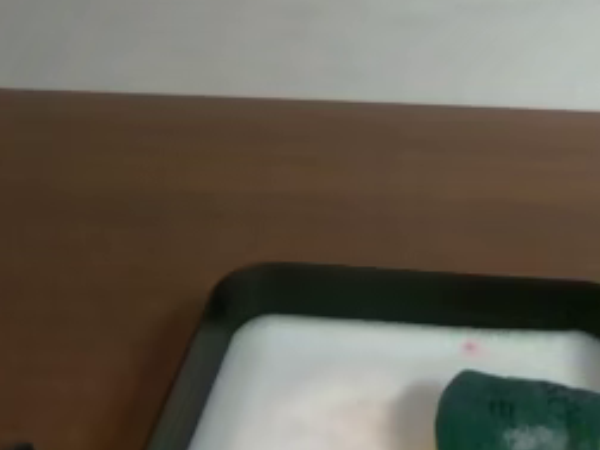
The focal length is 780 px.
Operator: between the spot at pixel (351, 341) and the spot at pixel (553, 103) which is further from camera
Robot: The spot at pixel (553, 103)
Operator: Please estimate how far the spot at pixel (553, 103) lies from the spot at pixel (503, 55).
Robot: 59 mm
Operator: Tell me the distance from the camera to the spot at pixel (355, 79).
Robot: 615 mm
